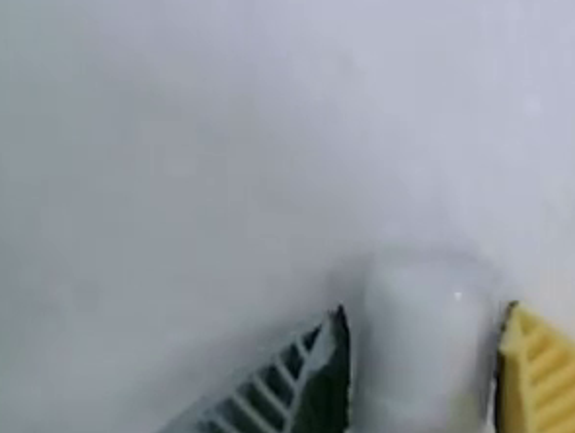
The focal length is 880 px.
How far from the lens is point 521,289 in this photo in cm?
12.7

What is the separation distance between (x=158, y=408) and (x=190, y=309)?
17 mm

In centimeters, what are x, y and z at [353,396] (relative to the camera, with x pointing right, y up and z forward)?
(1.0, -2.7, 13.1)

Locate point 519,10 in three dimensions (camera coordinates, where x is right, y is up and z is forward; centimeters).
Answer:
(3.2, 2.8, 11.8)

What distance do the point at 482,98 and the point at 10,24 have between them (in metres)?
0.07

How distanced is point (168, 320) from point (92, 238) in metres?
0.02

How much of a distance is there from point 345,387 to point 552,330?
0.03 meters

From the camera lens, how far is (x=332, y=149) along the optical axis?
0.13 m

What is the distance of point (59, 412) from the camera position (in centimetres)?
14.1

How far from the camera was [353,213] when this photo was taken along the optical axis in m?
0.13

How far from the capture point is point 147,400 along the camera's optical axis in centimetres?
13.9

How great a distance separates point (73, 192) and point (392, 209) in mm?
46

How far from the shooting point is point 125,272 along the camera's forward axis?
0.13 meters

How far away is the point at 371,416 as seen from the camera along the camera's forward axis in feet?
0.42

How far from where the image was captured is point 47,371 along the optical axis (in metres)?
0.14

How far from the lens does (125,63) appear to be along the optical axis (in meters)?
0.13

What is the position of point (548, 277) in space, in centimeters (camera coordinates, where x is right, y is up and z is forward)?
(3.8, -0.9, 12.5)
